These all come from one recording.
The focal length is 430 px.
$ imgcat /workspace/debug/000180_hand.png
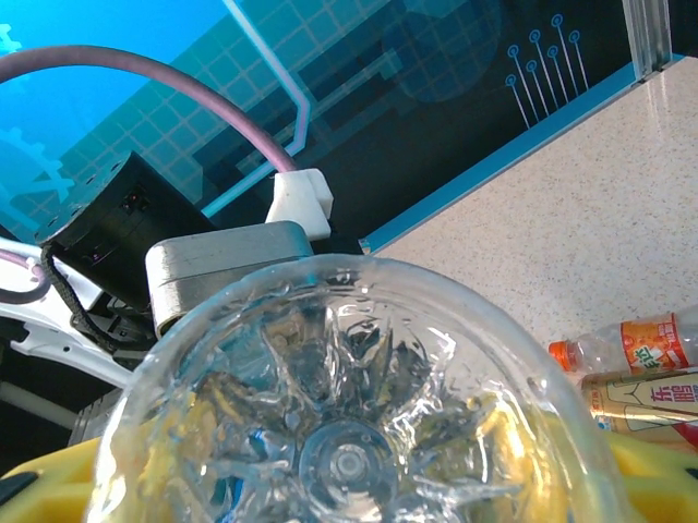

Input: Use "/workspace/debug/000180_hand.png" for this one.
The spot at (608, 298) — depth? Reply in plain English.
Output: It's about 45.9 cm away.
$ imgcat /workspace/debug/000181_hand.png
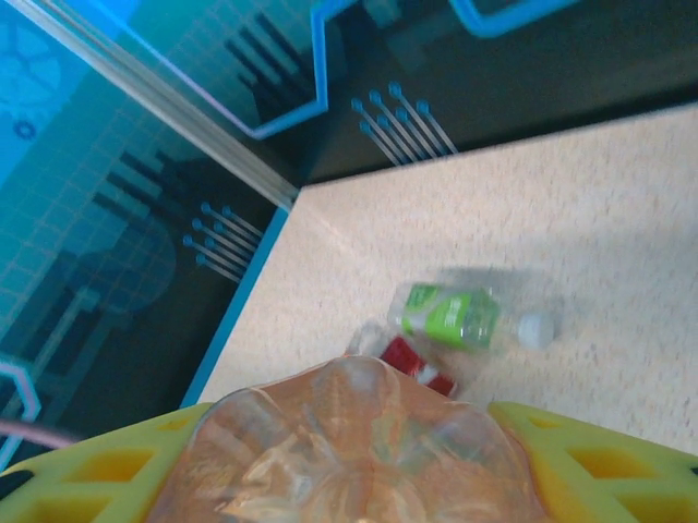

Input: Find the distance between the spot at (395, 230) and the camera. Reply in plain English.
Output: Somewhere near 61.0 cm.
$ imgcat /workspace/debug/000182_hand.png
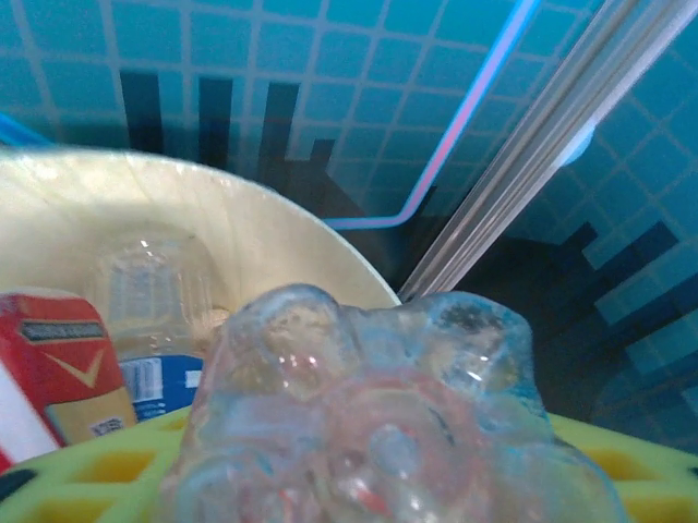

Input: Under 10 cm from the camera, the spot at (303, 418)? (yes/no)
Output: yes
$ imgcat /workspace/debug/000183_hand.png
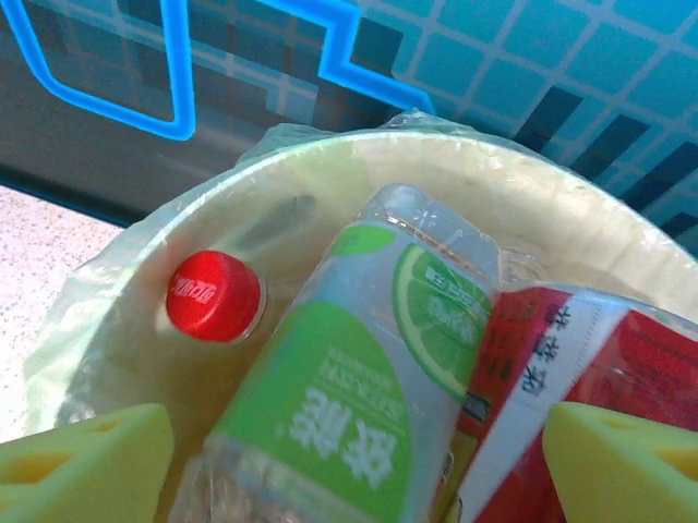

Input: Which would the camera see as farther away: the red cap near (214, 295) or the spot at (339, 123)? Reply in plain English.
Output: The spot at (339, 123), I'd say.
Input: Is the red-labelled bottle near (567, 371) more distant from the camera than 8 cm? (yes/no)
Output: yes
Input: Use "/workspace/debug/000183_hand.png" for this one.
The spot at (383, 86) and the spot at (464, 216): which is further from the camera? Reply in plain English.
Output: The spot at (383, 86) is deeper.
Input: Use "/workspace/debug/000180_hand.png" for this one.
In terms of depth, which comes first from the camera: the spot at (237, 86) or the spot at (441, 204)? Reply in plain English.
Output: The spot at (237, 86) is the nearer one.
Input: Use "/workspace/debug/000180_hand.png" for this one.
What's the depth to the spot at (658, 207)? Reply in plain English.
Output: Around 49.4 cm.
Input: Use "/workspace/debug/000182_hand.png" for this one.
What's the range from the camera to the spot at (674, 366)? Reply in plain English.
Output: I'd estimate 30.2 cm.
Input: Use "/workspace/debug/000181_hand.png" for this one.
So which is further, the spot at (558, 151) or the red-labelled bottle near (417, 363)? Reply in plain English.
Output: Looks like the spot at (558, 151).
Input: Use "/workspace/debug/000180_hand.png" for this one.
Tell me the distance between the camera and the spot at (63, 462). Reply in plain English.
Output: About 6.6 cm.
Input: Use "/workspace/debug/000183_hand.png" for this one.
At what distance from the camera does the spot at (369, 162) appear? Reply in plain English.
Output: Approximately 18.2 cm.
